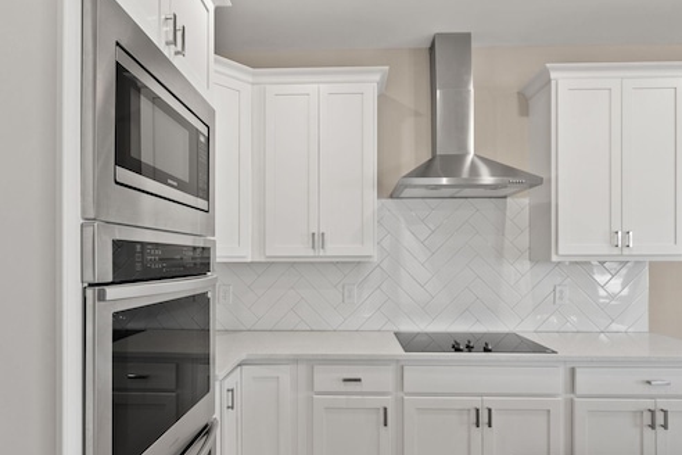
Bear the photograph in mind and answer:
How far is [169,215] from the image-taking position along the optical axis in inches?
50.3

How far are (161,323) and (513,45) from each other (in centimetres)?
277

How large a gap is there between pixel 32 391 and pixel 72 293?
17 cm

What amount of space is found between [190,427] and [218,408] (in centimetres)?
73

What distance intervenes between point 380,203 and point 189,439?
2.01 m

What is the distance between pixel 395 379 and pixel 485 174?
1.10 m

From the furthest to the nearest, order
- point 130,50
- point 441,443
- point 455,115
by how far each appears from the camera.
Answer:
point 455,115
point 441,443
point 130,50

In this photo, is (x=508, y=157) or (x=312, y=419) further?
(x=508, y=157)

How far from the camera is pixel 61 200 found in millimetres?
863

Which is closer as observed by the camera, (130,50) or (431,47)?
(130,50)

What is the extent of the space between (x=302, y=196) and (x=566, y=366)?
61.6 inches

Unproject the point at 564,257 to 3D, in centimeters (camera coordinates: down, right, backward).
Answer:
(16, 118, -285)

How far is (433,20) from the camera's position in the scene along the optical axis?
288cm

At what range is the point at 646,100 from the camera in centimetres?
284

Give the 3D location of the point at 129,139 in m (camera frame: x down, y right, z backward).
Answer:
(-0.17, -0.42, -1.06)

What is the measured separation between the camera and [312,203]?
290 cm

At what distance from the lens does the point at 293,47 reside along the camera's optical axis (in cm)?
323

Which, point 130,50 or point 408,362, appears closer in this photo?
point 130,50

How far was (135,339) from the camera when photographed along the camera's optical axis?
1.08 m

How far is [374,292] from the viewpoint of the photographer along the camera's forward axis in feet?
10.4

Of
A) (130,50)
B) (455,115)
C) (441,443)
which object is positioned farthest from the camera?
(455,115)

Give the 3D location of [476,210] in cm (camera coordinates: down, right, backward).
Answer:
(-10, 79, -318)

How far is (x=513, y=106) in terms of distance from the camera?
3223 millimetres
